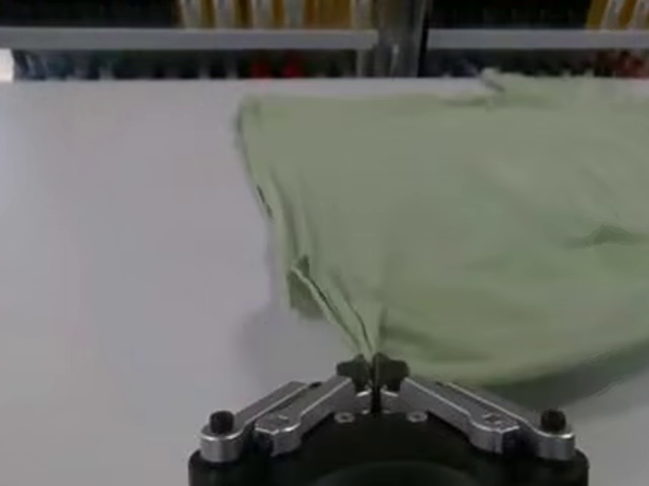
I need to know which of the point at (257, 127) and the point at (21, 244) is farther from the camera. Reply in plain English.
Answer: The point at (257, 127) lies farther out.
I need to know which of the point at (102, 153) and the point at (520, 280) is farther from the camera. Reply in plain English.
Answer: The point at (102, 153) lies farther out.
I need to know which of the point at (570, 5) and the point at (307, 167) is farther from the camera. Reply in plain English.
Answer: The point at (570, 5) lies farther out.
How far is the point at (21, 244) to the point at (307, 167)? I need it in cm. Reply in plain English.
Answer: Estimated: 22.9 centimetres.
Tell me the distance from the viewpoint to the point at (537, 143). I need it in cm. Reply in plain English.
Answer: It's roughly 50.3 centimetres from the lens.
How much distance lies between the point at (102, 153) and the point at (570, 5), point to point? I need it in cm. Reply in plain English.
Answer: I'd say 115.5 centimetres.
